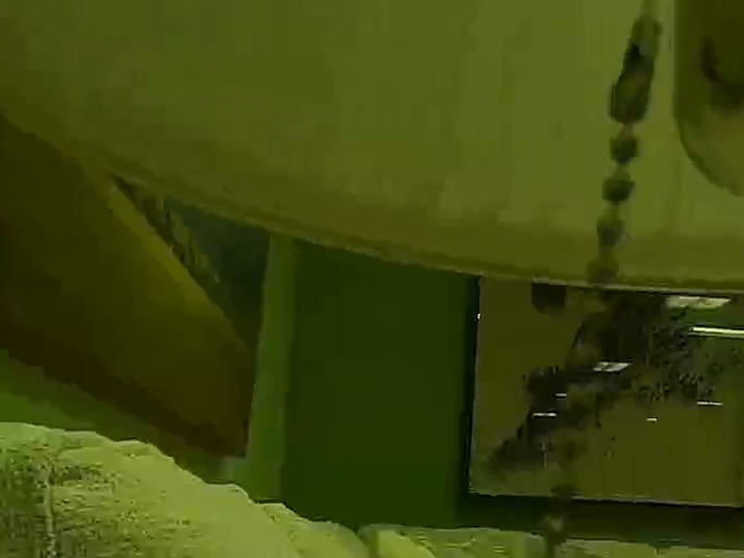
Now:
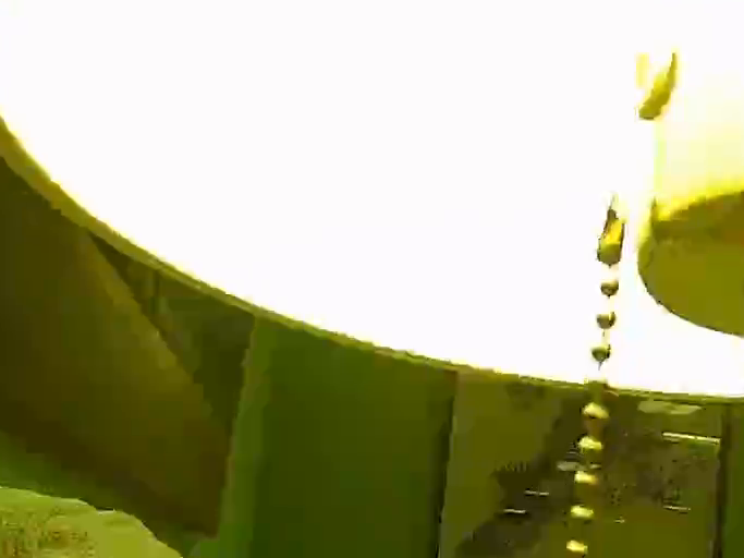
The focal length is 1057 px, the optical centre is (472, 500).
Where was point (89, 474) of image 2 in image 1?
[111, 403]
